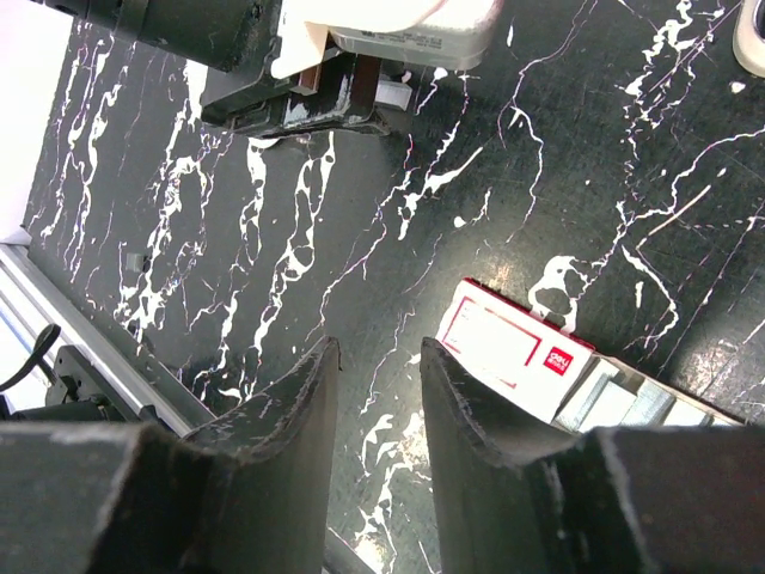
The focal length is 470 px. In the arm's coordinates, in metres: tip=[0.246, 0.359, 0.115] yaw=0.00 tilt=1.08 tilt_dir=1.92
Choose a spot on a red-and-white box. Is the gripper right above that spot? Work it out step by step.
Red-and-white box: at (519, 355)
Going straight down, the gripper lands at: (484, 348)
Error right in the picture: about 0.016 m
Error up in the picture: about -0.003 m
Picture right, in the arm's axes = (cos(yaw), sin(yaw)) = (cos(0.00), sin(0.00)) = (1.000, 0.000)
Picture up, in the arm's axes = (-sin(yaw), cos(yaw)) = (0.000, 1.000)
Move = error right * picture right + error up * picture up = 0.016 * (1.000, 0.000) + (-0.003) * (0.000, 1.000) = (0.016, -0.003) m
Goal = tip + move = (0.246, 0.359) + (0.016, -0.003) = (0.262, 0.356) m
Distance to move = sqrt(0.016^2 + (-0.003)^2) = 0.016 m
Lined up (within 0.02 m)? 0.016 < 0.02, so yes
